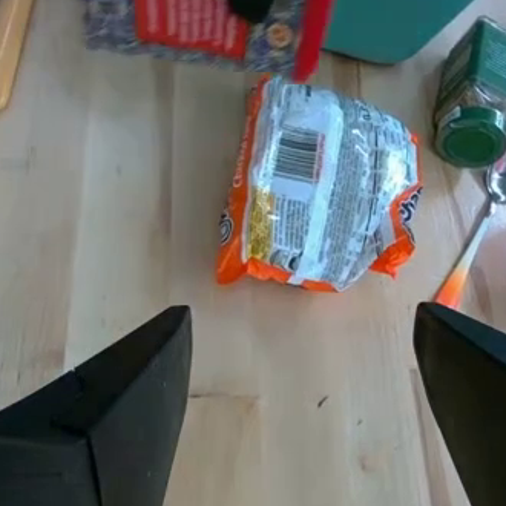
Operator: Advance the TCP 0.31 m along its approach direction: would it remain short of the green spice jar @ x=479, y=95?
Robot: no
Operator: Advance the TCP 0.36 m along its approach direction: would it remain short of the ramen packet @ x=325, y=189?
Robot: no
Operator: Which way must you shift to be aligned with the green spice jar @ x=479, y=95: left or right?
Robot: right
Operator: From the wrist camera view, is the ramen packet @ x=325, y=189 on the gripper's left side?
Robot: no
